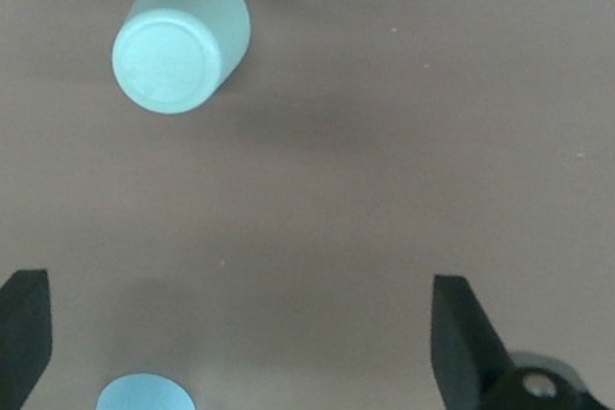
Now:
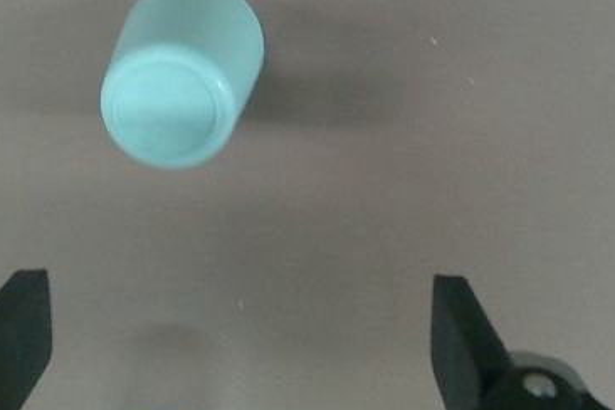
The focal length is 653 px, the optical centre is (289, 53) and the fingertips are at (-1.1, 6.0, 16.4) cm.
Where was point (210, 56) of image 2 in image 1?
[204, 22]
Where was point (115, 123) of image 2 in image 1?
[122, 73]
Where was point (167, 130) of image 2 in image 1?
[164, 80]
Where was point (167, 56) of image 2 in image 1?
[168, 18]
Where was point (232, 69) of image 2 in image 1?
[221, 35]
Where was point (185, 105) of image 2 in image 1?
[181, 60]
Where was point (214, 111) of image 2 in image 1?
[204, 67]
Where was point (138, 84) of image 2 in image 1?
[143, 40]
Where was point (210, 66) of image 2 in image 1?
[204, 29]
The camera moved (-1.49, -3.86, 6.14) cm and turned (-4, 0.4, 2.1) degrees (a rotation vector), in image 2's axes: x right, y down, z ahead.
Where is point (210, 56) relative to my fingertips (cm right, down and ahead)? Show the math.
In image 1: (204, 22)
Lens distortion: small
Corrected for the turn = (204, 22) rotated by (4, -0.4, -2.1) degrees = (197, -21)
Parallax in y = -21 − 56 = -77 px
Pixels from centre = -21 − 53 = -74 px
Depth = (focal length × move down − pixels from centre × move ahead) / parallax = (653 × (-3.86) − (-74) × 6.14) / (-77) = (-2520.58 − (-454.36)) / (-77) = -2066.22 / (-77) = 26.8 cm
Right of the camera = (x − centre x) × depth / focal length = (210 − 289) × 26.8 / 653 = -3.2 cm
Down from the camera = (y − centre y) × depth / focal length = (56 − 53) × 26.8 / 653 = 0.1 cm
Offset = (right, down, depth) − fingertips = (-3.2, 0.1, 26.8) − (-1.1, 6.0, 16.4) = (-2.1, -5.9, 10.4) cm
If I closed now, would that point be between the fingertips? no
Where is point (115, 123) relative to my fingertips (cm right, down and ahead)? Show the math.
In image 1: (122, 73)
Lens distortion: small
Corrected for the turn = (122, 73) rotated by (4, -0.4, -2.1) degrees = (117, 34)
Parallax in y = 34 − 123 = -89 px
Pixels from centre = 34 − 53 = -19 px
Depth = (focal length × move down − pixels from centre × move ahead) / parallax = (653 × (-3.86) − (-19) × 6.14) / (-89) = (-2520.58 − (-116.66)) / (-89) = -2403.92 / (-89) = 27.0 cm
Right of the camera = (x − centre x) × depth / focal length = (115 − 289) × 27.0 / 653 = -7.2 cm
Down from the camera = (y − centre y) × depth / focal length = (123 − 53) × 27.0 / 653 = 2.9 cm
Offset = (right, down, depth) − fingertips = (-7.2, 2.9, 27.0) − (-1.1, 6.0, 16.4) = (-6.1, -3.1, 10.6) cm
If I closed now, would that point be between the fingertips? no
